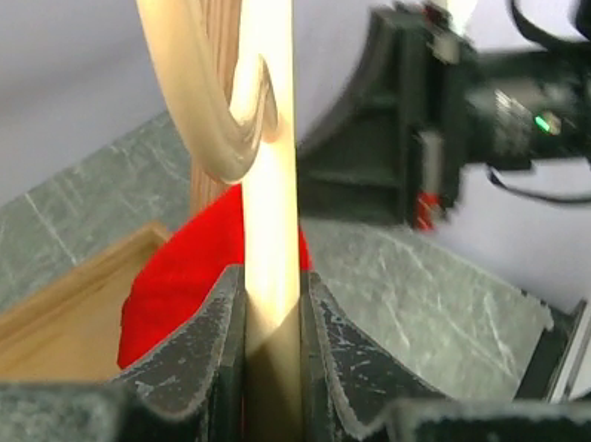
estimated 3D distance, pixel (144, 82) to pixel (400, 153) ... 75.1 cm
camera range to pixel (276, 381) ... 11.5 cm
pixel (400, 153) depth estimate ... 27.4 cm
